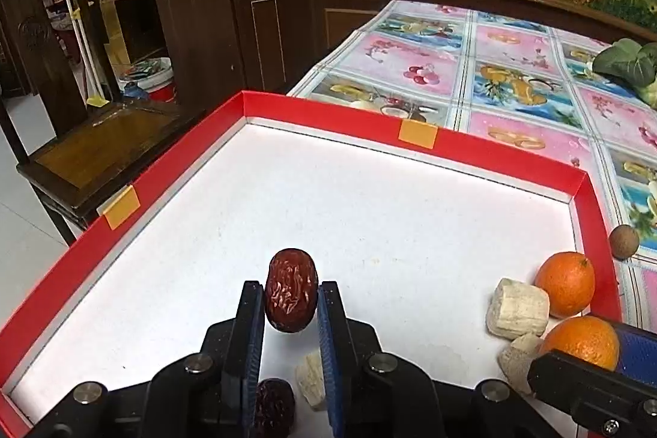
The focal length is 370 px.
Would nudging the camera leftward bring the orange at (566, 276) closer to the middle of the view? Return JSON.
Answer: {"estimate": "no"}
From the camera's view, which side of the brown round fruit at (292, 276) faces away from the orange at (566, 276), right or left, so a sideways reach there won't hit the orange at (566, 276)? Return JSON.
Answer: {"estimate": "left"}
